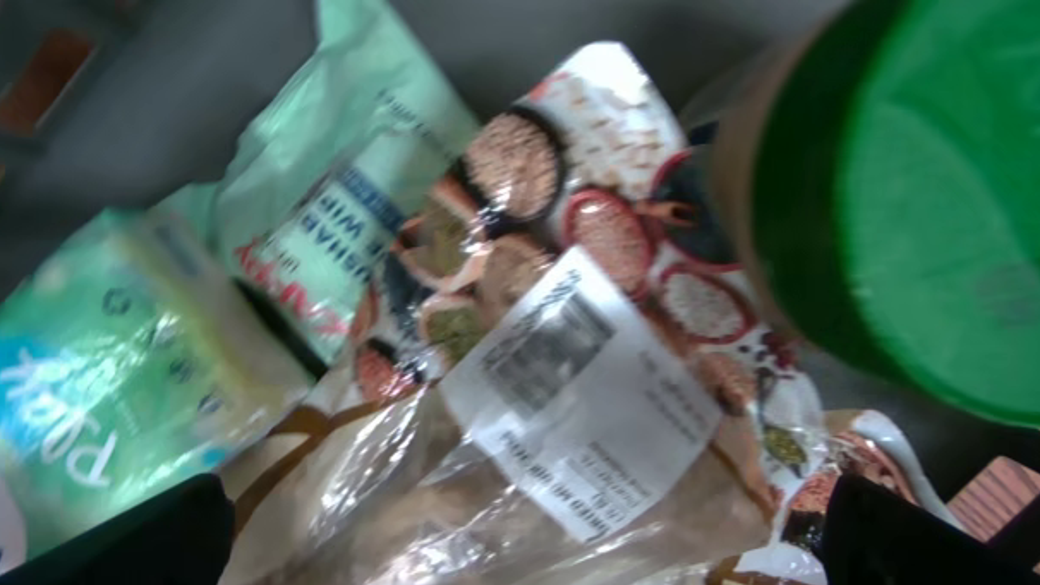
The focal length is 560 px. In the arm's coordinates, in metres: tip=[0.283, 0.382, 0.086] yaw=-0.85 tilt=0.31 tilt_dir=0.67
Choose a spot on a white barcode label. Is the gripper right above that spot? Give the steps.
White barcode label: pixel (586, 409)
Going straight down, the gripper lands at: (496, 470)
Error right in the picture ≈ 0.017 m
Error up in the picture ≈ 0.013 m
Picture right, in the arm's axes = (cos(yaw), sin(yaw)) = (cos(-0.85), sin(-0.85)) = (0.660, -0.751)
Picture up, in the arm's axes = (-sin(yaw), cos(yaw)) = (0.751, 0.660)
Move = error right * picture right + error up * picture up = 0.017 * (0.660, -0.751) + 0.013 * (0.751, 0.660) = (0.021, -0.004) m
Goal = tip + move = (0.283, 0.382) + (0.021, -0.004) = (0.304, 0.378) m
Distance to move = sqrt(0.021^2 + (-0.004)^2) = 0.021 m
Lined up (within 0.02 m)? 0.021 >= 0.02, so no
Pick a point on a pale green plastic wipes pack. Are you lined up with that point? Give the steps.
Pale green plastic wipes pack: pixel (364, 129)
Going straight down, the gripper lands at: (496, 470)
Error right in the picture ≈ -0.029 m
Error up in the picture ≈ 0.068 m
Picture right, in the arm's axes = (cos(yaw), sin(yaw)) = (cos(-0.85), sin(-0.85)) = (0.660, -0.751)
Picture up, in the arm's axes = (-sin(yaw), cos(yaw)) = (0.751, 0.660)
Move = error right * picture right + error up * picture up = -0.029 * (0.660, -0.751) + 0.068 * (0.751, 0.660) = (0.032, 0.067) m
Goal = tip + move = (0.283, 0.382) + (0.032, 0.067) = (0.315, 0.449) m
Distance to move = sqrt(0.032^2 + 0.067^2) = 0.074 m
Lined up (within 0.02 m)? 0.074 >= 0.02, so no
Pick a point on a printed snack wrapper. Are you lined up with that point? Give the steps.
Printed snack wrapper: pixel (604, 448)
Going straight down, the gripper lands at: (496, 470)
Error right in the picture ≈ 0.022 m
Error up in the picture ≈ 0.005 m
Picture right, in the arm's axes = (cos(yaw), sin(yaw)) = (cos(-0.85), sin(-0.85)) = (0.660, -0.751)
Picture up, in the arm's axes = (-sin(yaw), cos(yaw)) = (0.751, 0.660)
Move = error right * picture right + error up * picture up = 0.022 * (0.660, -0.751) + 0.005 * (0.751, 0.660) = (0.018, -0.013) m
Goal = tip + move = (0.283, 0.382) + (0.018, -0.013) = (0.301, 0.369) m
Distance to move = sqrt(0.018^2 + (-0.013)^2) = 0.022 m
Lined up (within 0.02 m)? 0.022 >= 0.02, so no
